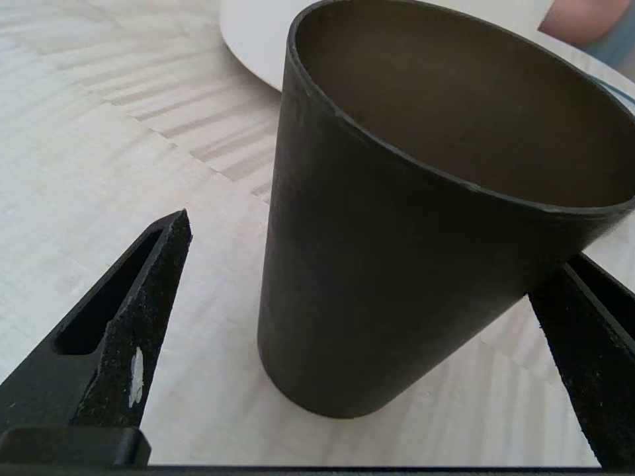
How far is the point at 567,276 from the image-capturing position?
0.098m

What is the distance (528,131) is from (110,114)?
0.784 feet

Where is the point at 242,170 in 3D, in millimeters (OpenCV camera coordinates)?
(-44, -39, 251)

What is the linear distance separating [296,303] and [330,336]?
1.3 cm

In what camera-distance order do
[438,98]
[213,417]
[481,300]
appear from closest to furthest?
[481,300]
[438,98]
[213,417]

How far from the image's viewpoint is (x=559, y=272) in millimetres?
100

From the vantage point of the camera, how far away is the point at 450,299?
90 millimetres

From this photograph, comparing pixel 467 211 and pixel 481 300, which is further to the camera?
pixel 481 300

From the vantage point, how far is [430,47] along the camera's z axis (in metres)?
0.118

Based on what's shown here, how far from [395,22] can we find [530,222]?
0.071m

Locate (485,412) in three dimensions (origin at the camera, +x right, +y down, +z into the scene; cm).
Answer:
(7.0, 7.3, 18.0)

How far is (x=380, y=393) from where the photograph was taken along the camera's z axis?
0.137 m

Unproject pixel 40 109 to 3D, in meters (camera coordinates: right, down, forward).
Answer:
(-0.164, -0.076, 0.250)

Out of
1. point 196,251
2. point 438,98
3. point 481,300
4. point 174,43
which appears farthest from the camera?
point 174,43

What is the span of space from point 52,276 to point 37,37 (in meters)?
0.221

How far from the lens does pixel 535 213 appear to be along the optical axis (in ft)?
0.222

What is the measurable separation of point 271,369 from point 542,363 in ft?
0.429

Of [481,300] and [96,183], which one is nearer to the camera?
[481,300]

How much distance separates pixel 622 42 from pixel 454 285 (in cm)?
127.8

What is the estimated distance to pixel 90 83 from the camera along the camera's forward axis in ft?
0.914

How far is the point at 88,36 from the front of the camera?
31.8 centimetres

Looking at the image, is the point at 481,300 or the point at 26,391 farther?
the point at 481,300

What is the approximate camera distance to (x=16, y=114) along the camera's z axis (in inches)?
9.58
